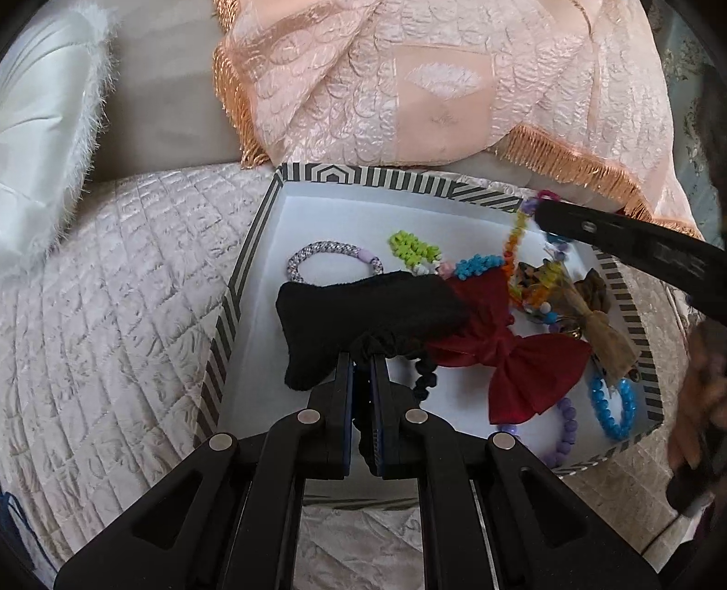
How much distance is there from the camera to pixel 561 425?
0.491ft

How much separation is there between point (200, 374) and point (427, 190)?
22.4 cm

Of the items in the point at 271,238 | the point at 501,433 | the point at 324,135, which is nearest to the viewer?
the point at 501,433

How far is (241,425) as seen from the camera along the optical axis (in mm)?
133

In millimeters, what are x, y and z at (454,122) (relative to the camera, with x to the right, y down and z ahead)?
(93, -175, 239)

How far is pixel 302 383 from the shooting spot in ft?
0.457

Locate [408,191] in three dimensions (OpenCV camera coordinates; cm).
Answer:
(3.9, -9.0, 23.3)

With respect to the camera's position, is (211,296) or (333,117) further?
(333,117)

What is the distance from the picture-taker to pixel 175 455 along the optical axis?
0.383 ft

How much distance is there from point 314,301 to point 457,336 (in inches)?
3.38

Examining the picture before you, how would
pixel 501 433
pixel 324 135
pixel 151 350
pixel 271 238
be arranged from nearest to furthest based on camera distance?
pixel 501 433, pixel 151 350, pixel 271 238, pixel 324 135

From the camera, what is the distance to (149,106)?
0.735ft

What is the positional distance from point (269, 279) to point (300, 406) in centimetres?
8.9

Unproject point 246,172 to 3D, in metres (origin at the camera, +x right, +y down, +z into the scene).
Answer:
(-0.127, -0.135, 0.271)

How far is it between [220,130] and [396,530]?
0.414 metres

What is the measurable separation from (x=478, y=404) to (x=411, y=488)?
2.56 inches

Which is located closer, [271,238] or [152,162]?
[271,238]

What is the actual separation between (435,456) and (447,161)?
0.981 feet

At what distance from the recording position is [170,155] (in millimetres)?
288

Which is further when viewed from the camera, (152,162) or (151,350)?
(152,162)

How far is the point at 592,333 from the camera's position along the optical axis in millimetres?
165

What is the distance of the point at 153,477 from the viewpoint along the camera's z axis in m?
0.105

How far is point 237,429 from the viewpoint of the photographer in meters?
0.131
